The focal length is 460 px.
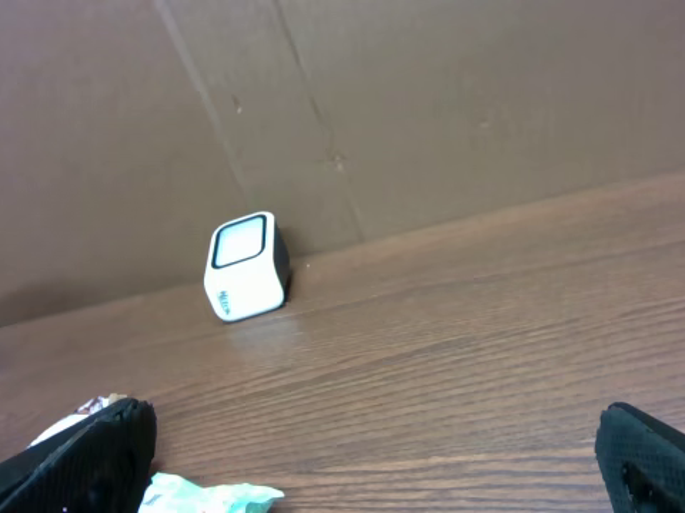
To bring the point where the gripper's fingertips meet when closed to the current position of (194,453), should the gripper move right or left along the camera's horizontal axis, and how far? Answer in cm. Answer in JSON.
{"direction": "left", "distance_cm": 12.8}

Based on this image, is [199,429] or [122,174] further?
[122,174]

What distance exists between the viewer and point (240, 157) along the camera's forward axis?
0.643m

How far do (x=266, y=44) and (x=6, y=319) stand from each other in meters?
0.749

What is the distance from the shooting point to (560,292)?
0.401 meters

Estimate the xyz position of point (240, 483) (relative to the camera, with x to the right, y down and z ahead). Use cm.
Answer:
(-7.4, 16.7, 34.5)

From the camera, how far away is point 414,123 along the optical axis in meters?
0.567

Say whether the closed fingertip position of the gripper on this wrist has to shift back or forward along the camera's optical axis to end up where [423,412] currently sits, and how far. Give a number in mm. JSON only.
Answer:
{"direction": "forward", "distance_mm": 244}

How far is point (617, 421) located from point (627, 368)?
26.7 centimetres

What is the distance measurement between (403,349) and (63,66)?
1.912 feet

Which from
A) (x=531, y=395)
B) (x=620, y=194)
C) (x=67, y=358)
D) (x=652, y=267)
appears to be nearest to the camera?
(x=531, y=395)

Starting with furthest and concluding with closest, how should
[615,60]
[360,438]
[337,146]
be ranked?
[337,146] > [615,60] > [360,438]

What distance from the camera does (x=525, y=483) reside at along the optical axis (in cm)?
26.1

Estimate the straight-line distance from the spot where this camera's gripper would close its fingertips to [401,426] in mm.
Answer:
258

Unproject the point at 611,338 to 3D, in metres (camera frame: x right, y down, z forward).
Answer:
(0.203, 0.062, 0.333)

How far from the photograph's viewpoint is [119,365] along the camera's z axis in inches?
23.04

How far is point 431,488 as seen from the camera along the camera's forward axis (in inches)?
11.12

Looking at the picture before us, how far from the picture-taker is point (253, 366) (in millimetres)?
477

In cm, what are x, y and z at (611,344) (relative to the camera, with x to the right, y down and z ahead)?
(20.0, 6.5, 32.8)

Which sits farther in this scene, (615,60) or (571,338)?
(615,60)

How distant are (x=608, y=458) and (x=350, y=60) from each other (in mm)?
538

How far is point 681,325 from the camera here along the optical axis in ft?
1.043

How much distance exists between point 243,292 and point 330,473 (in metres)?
0.281

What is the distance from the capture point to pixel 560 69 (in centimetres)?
50.0

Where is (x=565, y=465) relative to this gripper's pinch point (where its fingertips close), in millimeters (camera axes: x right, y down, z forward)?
(124, 88, 167)

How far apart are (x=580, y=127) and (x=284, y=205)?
396 mm

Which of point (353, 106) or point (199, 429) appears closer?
point (199, 429)
